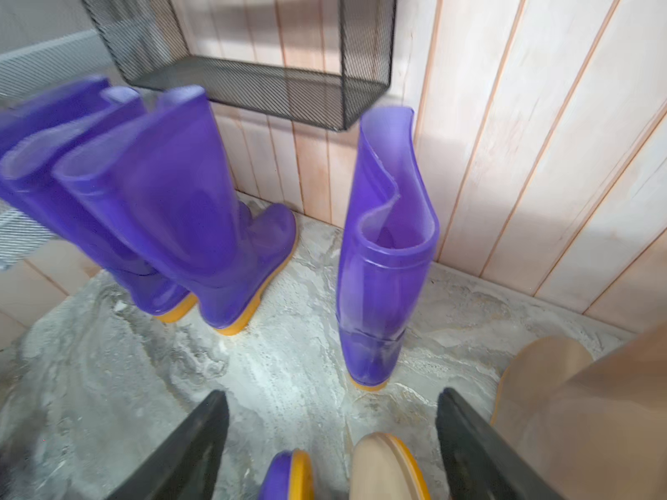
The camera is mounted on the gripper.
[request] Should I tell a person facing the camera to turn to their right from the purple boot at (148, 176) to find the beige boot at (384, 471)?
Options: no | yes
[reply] no
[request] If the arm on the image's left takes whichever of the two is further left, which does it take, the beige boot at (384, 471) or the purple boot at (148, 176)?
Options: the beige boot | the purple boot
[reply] the purple boot
